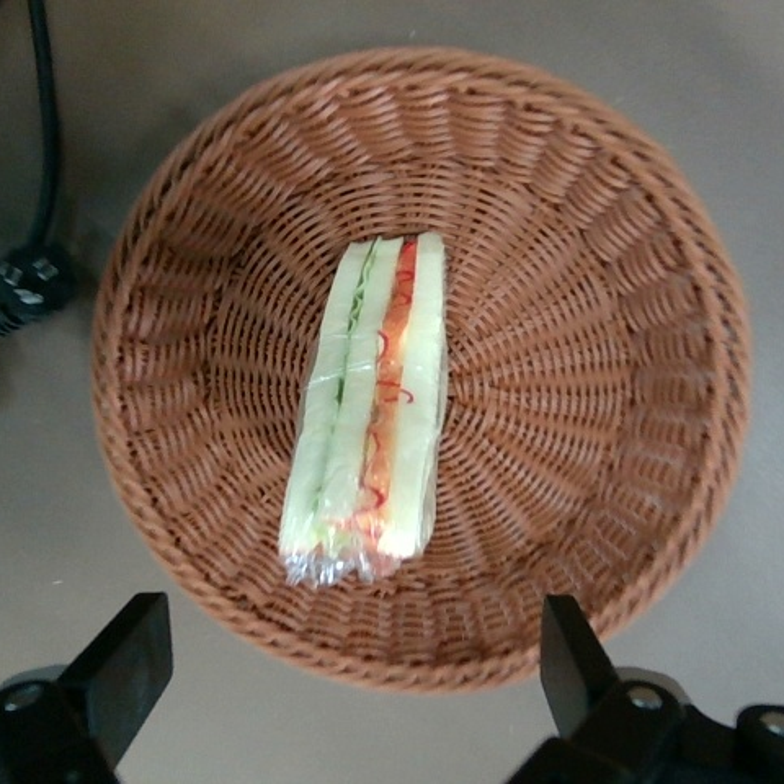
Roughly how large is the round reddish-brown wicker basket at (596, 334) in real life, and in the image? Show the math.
Real size ≈ 29.0 cm
Edge pixels: (93, 369), (747, 369)
Size in pixels = 747 − 93 = 654 px
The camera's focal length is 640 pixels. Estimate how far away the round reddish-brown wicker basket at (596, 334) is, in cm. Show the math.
Distance = focal length × real size / size in pixels = 640 × 29.0 / 654 = 28.4 cm
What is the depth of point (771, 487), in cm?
32.9
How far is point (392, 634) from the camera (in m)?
0.329
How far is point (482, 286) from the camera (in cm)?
30.9
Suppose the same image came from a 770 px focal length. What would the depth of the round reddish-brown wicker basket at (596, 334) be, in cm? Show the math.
Distance = focal length × real size / size in pixels = 770 × 29.0 / 654 = 34.1 cm
